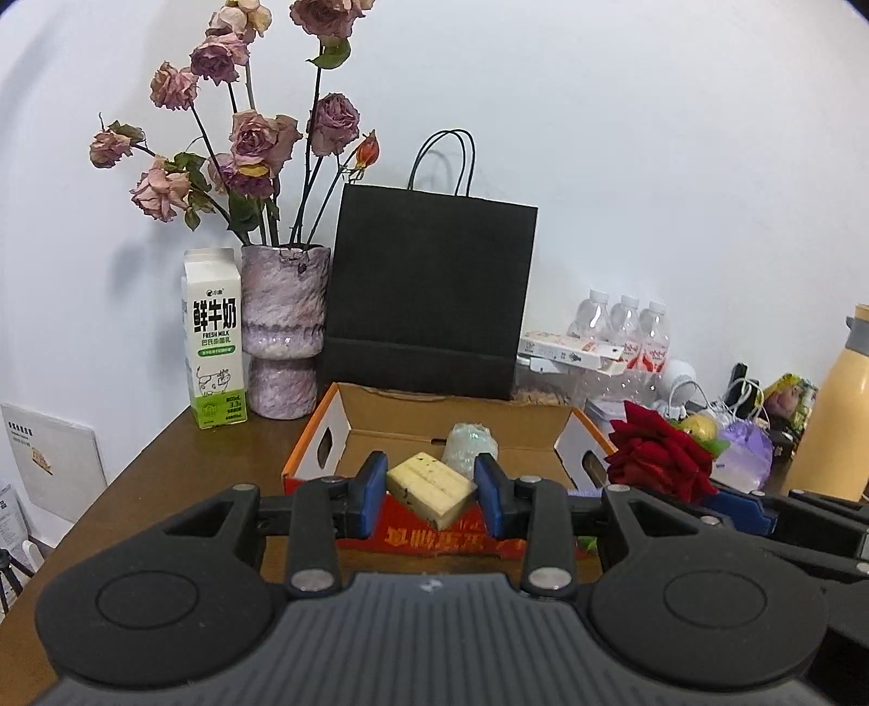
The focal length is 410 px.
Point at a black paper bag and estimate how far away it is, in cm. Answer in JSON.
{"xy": [429, 273], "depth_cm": 50.8}
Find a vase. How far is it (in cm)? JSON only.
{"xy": [285, 283], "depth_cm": 48.1}
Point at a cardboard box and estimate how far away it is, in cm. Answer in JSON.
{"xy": [556, 445], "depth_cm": 54.8}
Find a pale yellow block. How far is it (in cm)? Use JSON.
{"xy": [423, 484], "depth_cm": 13.0}
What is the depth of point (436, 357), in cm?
53.5
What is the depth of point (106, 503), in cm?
29.7
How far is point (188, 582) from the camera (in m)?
0.051
